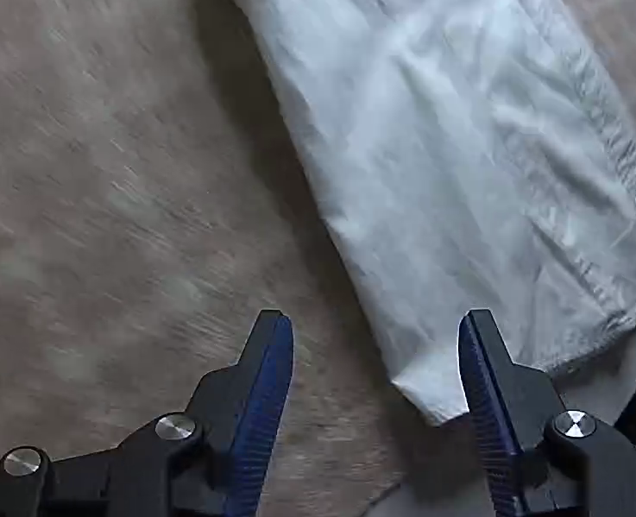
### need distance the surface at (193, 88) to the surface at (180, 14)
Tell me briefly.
It comes to 37mm.

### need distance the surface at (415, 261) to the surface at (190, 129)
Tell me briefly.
It comes to 109mm.

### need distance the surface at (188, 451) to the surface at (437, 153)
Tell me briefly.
It comes to 195mm.

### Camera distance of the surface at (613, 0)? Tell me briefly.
340mm from the camera.

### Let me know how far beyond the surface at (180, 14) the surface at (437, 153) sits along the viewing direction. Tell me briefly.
34mm.

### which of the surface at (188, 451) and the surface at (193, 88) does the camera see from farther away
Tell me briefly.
I think the surface at (193, 88).

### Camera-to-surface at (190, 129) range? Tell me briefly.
Approximately 202mm.

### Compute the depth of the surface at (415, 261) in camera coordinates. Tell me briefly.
The depth is 227mm.

